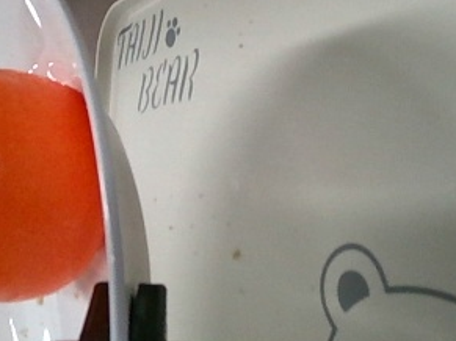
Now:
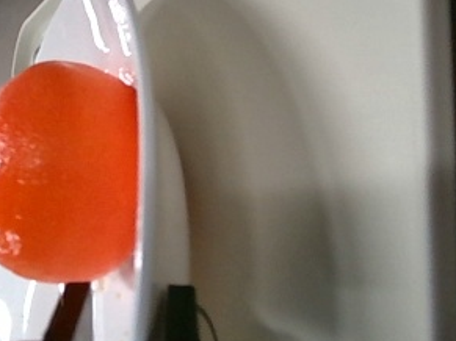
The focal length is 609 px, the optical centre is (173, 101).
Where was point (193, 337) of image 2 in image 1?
on the gripper
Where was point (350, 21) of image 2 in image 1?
out of view
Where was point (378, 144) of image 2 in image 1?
out of view
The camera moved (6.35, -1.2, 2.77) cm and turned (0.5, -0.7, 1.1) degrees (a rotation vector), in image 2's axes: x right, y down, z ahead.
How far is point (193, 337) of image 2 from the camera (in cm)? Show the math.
Same point in image 1: it moves with the camera, so can't triangulate
Depth by eye: about 13.2 cm
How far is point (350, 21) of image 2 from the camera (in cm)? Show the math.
Same point in image 1: out of view, so can't triangulate
Depth by eye: about 14.4 cm
